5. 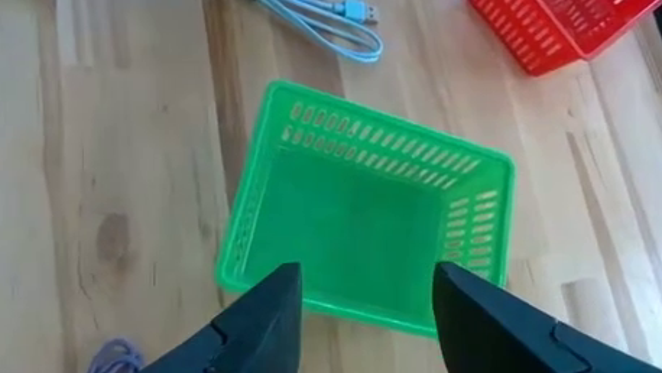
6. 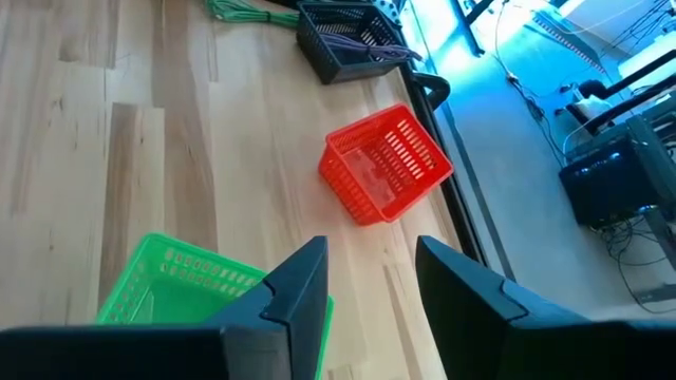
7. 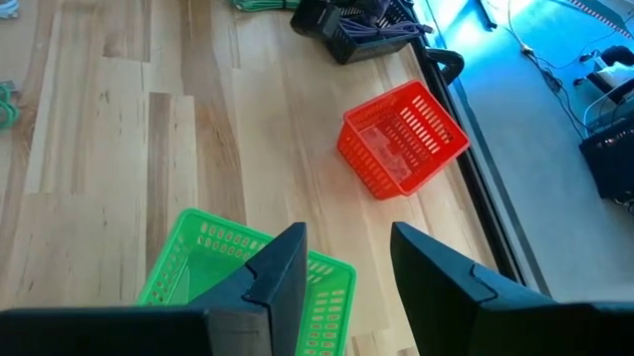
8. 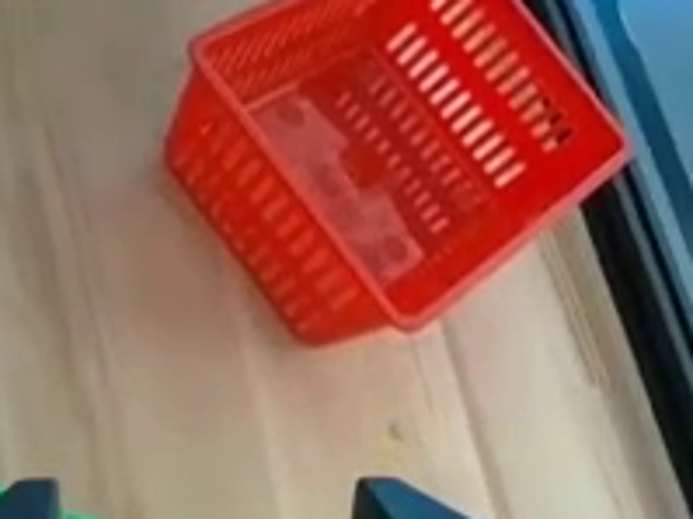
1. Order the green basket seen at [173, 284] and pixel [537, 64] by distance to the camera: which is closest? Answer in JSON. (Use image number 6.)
{"value": "green basket seen at [173, 284]"}
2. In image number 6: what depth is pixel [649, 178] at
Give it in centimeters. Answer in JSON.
{"value_cm": 221.5}
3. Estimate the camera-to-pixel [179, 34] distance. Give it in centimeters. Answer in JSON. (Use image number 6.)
{"value_cm": 39.1}
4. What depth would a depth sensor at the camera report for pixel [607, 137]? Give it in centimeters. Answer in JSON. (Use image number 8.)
{"value_cm": 45.3}
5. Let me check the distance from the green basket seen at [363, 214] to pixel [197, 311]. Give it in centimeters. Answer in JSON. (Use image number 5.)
{"value_cm": 11.7}
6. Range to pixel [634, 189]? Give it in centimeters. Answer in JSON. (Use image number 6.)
{"value_cm": 227.0}
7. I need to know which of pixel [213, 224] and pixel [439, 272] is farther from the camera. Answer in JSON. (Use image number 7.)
{"value": "pixel [213, 224]"}
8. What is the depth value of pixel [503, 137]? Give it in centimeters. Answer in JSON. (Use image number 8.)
{"value_cm": 46.7}
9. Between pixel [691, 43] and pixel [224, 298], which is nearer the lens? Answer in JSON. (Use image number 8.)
{"value": "pixel [224, 298]"}
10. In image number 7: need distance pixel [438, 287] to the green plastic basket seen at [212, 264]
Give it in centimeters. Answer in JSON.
{"value_cm": 25.4}
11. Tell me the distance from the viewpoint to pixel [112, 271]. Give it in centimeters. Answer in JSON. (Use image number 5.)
{"value_cm": 25.3}
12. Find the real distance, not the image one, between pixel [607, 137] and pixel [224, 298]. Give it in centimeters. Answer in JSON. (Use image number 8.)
{"value_cm": 16.2}
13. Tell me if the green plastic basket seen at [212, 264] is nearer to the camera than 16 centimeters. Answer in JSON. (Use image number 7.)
{"value": false}
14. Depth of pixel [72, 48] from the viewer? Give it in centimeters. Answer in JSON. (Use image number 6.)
{"value_cm": 32.2}
